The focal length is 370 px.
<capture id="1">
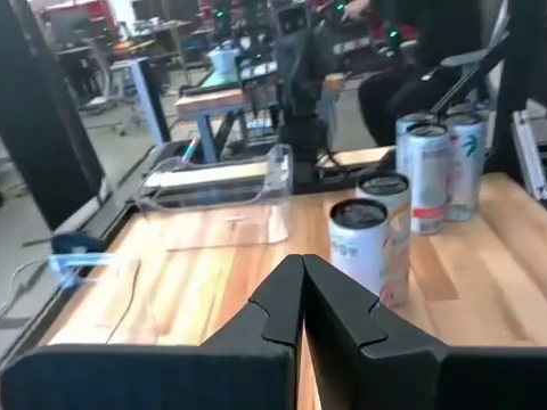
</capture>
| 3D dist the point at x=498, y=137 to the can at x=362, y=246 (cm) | 50.1 |
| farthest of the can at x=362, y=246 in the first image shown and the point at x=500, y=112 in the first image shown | point at x=500, y=112 in the first image shown |
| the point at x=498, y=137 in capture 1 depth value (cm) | 67.2 |
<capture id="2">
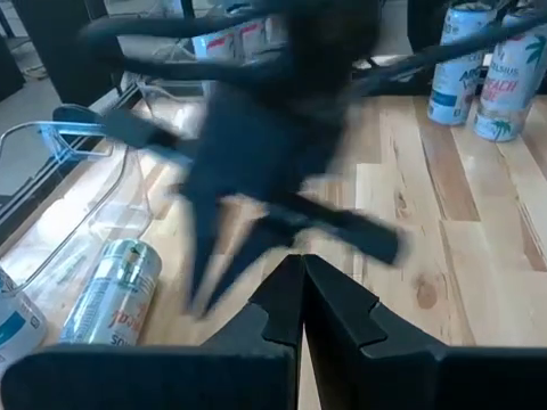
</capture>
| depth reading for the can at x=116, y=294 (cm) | 30.1 |
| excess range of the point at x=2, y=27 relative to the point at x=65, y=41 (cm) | 98.8 |
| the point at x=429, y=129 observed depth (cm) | 54.4 |
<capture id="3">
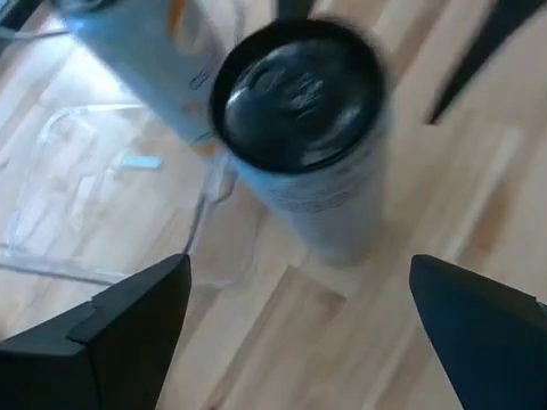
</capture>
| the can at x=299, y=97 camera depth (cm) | 11.0 |
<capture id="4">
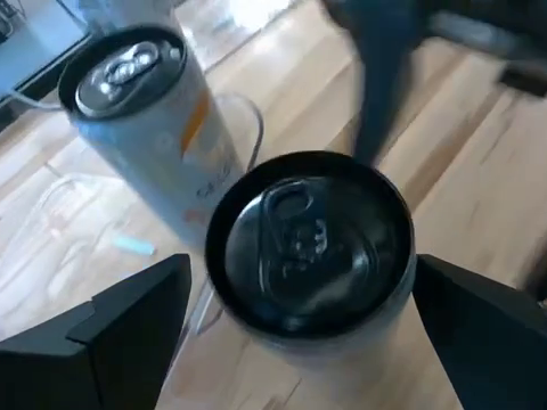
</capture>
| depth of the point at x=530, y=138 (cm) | 26.7 |
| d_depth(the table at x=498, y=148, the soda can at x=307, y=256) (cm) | 17.6 |
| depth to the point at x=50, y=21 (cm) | 228.7 |
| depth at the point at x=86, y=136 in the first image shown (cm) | 300.2 |
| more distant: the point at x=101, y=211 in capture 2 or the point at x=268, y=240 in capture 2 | point at x=101, y=211 in capture 2 |
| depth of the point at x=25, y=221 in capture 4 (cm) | 33.1 |
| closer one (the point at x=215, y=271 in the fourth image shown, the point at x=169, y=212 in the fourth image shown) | point at x=215, y=271 in the fourth image shown |
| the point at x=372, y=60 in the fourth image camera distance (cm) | 12.9 |
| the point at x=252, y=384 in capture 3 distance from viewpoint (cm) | 23.4 |
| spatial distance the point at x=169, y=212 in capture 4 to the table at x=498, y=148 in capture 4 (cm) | 23.7 |
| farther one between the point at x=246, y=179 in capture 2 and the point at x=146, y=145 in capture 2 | point at x=146, y=145 in capture 2 |
